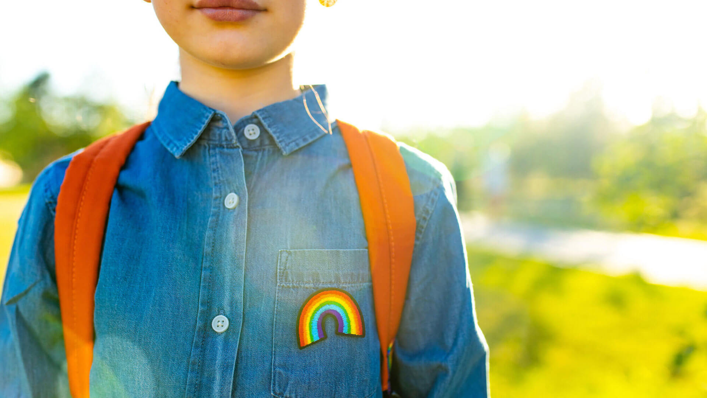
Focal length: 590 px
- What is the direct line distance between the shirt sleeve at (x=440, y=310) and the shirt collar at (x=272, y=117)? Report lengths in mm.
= 199
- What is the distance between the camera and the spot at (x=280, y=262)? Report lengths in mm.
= 425
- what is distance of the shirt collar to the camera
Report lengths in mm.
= 458
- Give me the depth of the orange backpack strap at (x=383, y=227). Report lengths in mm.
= 440
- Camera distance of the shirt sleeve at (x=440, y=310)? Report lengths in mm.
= 458
